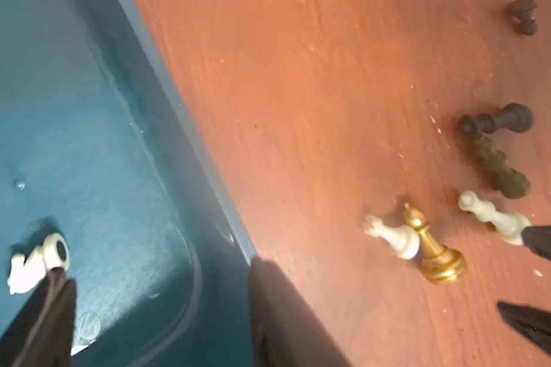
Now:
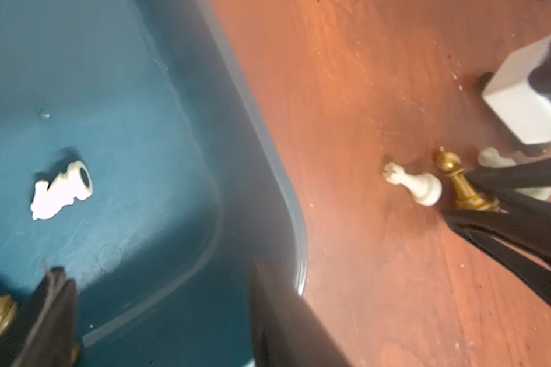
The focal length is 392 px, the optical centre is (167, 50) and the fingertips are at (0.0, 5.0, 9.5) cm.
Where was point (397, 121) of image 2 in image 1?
[376, 168]
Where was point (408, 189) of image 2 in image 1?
[387, 241]
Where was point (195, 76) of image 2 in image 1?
[166, 138]
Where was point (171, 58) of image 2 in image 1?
[145, 121]
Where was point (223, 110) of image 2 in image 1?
[189, 172]
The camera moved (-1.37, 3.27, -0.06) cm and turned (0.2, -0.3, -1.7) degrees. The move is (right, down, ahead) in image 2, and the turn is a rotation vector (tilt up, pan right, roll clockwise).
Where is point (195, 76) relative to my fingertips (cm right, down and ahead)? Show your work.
Same point in image 1: (166, 138)
Lens distortion: small
With the camera's turn undone = (166, 138) rotated by (-0.2, 0.3, 1.7) degrees = (165, 139)
Parallax in y = 139 - 76 = 63 px
Pixels from centre = 139 - 50 = 89 px
Depth = (focal length · move down - pixels from centre · move ahead) / parallax = (392 · 3.27 - 89 · (-0.06)) / 63 = (1281.84 - (-5.34)) / 63 = 1287.18 / 63 = 20.4 cm
Right of the camera ≈ 1.5 cm
Down from the camera ≈ 1.2 cm
From the fingertips = (right, down, depth) - fingertips = (1.5, 1.2, 20.4) - (0.0, 5.0, 9.5) = (1.5, -3.8, 10.9) cm
If I closed now, would that point be between the fingertips? no
